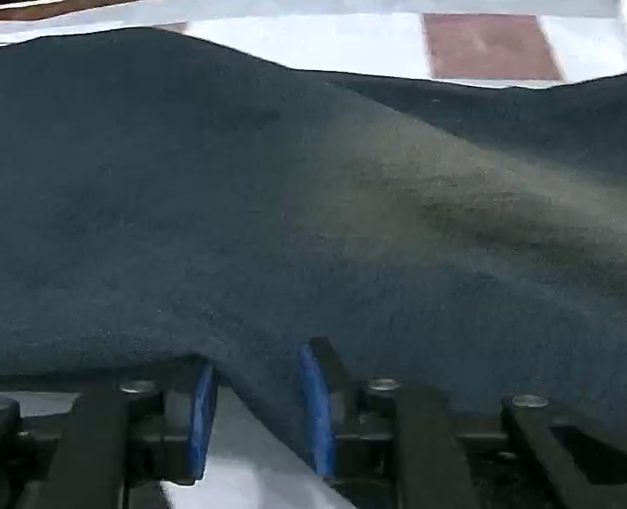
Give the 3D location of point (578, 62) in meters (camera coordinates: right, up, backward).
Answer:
(0.142, 0.098, -0.318)

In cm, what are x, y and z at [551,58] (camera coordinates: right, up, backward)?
(12.7, 10.0, -32.0)

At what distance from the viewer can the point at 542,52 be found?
32.5 centimetres

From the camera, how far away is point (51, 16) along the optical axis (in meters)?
0.393

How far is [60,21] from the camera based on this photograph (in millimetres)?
387

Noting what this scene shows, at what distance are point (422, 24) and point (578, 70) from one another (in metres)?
0.091

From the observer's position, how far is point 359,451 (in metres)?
0.094

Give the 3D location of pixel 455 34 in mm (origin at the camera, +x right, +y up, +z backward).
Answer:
(79, 119, -341)

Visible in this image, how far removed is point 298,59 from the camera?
334mm

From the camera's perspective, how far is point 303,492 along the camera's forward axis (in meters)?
0.190

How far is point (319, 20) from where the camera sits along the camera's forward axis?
0.358 metres

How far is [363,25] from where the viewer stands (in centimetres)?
35.2

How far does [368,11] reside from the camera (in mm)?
361
